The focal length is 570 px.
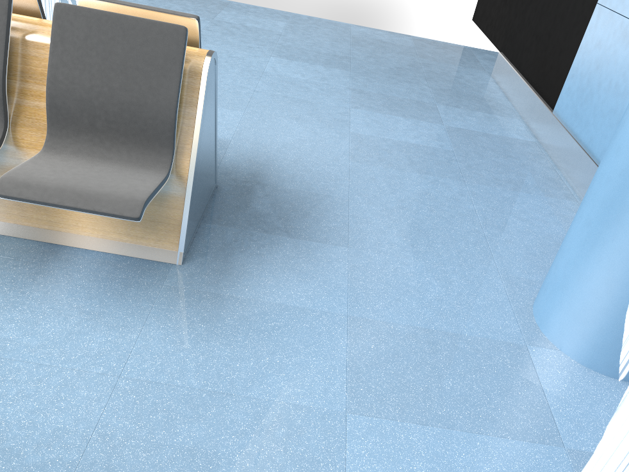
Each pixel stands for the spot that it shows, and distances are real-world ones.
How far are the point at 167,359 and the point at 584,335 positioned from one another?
1.57 metres

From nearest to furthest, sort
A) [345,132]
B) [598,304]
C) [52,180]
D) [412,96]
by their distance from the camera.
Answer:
[52,180], [598,304], [345,132], [412,96]

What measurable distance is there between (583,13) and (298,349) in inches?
172

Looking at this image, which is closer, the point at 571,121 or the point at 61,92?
the point at 61,92

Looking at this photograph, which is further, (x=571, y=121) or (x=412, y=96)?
(x=412, y=96)

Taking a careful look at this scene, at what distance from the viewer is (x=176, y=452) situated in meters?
1.63

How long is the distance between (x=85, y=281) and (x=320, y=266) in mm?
965

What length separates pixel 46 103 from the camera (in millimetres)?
2161

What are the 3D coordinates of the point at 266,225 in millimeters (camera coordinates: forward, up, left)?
(2732, 52, 232)

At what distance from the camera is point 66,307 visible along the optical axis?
2047mm

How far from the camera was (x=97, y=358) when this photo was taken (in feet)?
6.14

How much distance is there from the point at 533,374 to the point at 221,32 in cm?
460

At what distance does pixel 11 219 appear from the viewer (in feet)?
7.61

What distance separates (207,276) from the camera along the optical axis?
2328 millimetres

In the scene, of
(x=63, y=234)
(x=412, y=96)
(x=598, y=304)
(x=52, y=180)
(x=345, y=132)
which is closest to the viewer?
(x=52, y=180)

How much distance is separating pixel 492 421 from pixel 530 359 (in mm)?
412

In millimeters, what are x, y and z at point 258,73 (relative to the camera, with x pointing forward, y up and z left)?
(4670, 1334, 461)

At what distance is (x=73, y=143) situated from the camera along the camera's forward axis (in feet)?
7.27

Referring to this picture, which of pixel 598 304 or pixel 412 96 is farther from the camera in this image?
pixel 412 96

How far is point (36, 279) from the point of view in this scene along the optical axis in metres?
2.14

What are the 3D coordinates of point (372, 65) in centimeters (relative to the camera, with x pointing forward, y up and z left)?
(548, 165, -56)

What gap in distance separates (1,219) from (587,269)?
7.62 ft

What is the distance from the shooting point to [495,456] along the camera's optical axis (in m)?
1.80
